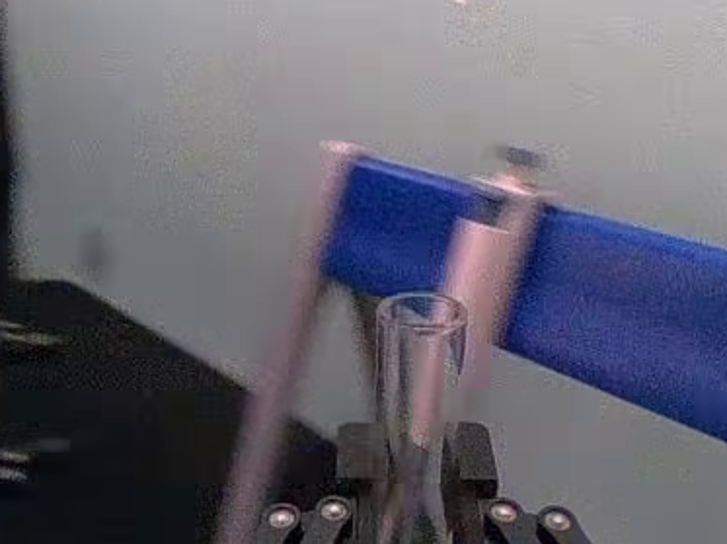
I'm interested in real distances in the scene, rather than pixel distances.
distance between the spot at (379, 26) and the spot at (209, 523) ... 363 mm.
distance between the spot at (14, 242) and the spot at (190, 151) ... 457 mm.
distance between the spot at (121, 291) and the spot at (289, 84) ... 377 mm.
